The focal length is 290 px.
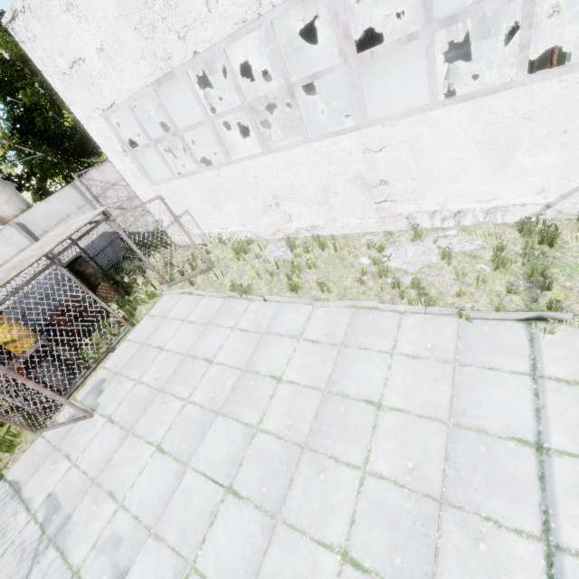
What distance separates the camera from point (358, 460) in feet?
14.1

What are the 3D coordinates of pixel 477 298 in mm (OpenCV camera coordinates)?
(3533, 162, 5449)

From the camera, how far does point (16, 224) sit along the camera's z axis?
10977 millimetres

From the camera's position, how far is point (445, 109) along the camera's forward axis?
545 centimetres

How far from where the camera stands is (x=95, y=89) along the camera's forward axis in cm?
850

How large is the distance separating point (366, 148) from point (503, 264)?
3.74 m

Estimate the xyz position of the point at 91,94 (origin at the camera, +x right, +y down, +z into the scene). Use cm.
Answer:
(-594, -586, 870)

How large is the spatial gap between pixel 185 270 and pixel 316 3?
17108 millimetres

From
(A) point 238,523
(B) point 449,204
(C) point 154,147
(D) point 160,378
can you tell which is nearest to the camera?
(A) point 238,523

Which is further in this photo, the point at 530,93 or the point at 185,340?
the point at 185,340

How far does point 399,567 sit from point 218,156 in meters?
15.8

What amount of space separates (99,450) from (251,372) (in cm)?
379

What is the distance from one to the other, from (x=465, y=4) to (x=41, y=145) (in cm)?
1832

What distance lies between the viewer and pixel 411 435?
4.27 m

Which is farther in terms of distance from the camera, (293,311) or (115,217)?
(115,217)

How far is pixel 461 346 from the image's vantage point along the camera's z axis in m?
4.91

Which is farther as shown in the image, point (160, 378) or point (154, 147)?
point (154, 147)

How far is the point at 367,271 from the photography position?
22.8 ft

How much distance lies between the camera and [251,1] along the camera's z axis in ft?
17.9

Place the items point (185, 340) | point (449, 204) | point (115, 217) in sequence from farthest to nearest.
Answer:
point (115, 217) → point (185, 340) → point (449, 204)

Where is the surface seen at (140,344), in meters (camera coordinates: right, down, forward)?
(-4.43, 1.63, 8.62)

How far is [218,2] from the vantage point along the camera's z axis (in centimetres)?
570

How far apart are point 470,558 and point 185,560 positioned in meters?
3.80
